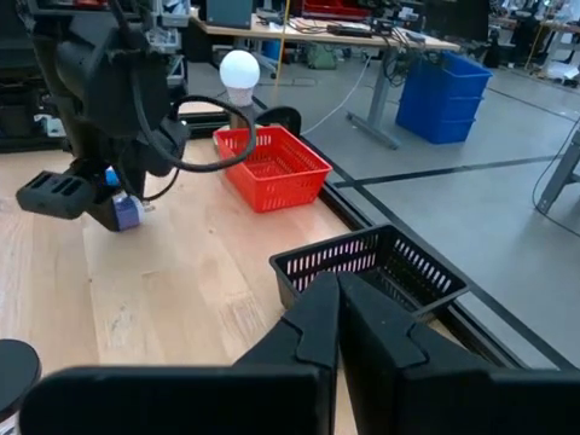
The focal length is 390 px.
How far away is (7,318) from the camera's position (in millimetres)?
327

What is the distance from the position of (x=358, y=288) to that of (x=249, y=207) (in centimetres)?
42.8

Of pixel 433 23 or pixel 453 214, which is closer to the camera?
pixel 453 214

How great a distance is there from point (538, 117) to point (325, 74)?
7.550 ft

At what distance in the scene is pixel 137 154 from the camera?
1.228 ft

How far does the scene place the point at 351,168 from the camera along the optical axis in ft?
8.315

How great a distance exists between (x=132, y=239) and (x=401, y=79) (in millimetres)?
3597

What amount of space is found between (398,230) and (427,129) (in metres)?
2.939

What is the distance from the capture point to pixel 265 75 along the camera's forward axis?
12.443 feet

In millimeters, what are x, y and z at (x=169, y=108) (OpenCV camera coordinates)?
(-96, -88, 316)

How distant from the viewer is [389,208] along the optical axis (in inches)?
85.83

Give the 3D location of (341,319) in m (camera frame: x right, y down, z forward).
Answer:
(0.011, 0.022, 0.084)

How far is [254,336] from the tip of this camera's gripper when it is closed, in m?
0.252

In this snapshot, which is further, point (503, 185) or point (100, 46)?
point (503, 185)

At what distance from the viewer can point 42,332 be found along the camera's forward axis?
320 mm

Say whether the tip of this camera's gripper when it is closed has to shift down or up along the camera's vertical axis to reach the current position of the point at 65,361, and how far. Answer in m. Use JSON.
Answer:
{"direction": "down", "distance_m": 0.091}

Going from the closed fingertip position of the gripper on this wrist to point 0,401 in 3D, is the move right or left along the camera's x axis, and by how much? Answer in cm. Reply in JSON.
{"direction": "left", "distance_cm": 14.1}

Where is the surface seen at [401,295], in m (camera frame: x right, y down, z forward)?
(0.115, 0.080, 0.402)

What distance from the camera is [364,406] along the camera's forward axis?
0.076m

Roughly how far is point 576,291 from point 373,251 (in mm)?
1827

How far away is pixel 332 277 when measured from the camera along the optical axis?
10.1 centimetres

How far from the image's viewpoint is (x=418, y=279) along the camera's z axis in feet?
1.293

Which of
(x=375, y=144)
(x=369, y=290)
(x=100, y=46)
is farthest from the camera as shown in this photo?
(x=375, y=144)

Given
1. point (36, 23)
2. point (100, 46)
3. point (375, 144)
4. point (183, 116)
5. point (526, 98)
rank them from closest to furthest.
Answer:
point (100, 46)
point (36, 23)
point (183, 116)
point (375, 144)
point (526, 98)

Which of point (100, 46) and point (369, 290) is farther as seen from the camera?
point (100, 46)

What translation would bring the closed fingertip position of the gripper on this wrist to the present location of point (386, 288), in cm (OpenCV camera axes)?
(8.8, 5.5, 30.0)

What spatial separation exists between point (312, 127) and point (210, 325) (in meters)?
2.819
